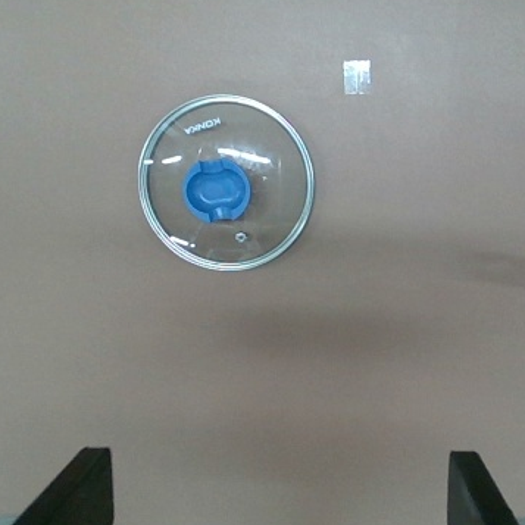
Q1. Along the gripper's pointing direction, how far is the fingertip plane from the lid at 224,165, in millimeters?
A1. 350 millimeters along the approach axis.

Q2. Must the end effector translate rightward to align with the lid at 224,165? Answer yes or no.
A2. No.

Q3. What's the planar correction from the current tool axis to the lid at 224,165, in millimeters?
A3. Shift 74 millimeters to the left and 103 millimeters up.

